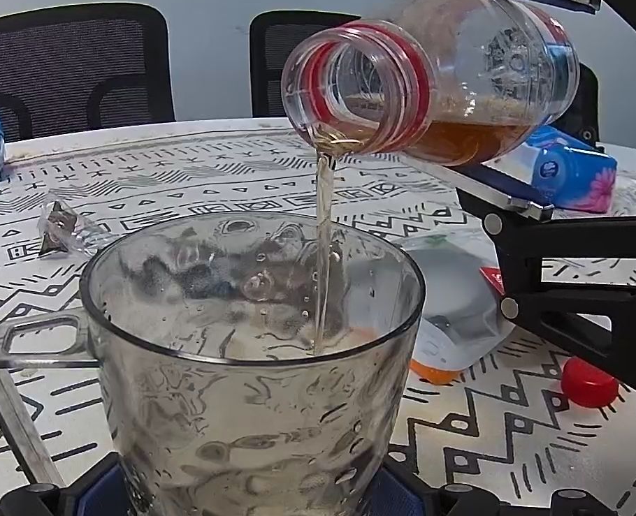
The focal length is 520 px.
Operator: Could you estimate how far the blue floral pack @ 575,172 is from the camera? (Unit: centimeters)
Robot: 54.7
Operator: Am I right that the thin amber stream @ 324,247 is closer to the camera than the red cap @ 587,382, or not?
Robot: yes
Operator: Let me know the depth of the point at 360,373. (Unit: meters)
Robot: 0.093
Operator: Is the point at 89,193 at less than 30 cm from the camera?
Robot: no
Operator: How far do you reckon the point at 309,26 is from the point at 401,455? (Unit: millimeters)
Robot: 1184
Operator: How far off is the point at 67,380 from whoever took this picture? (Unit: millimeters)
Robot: 211
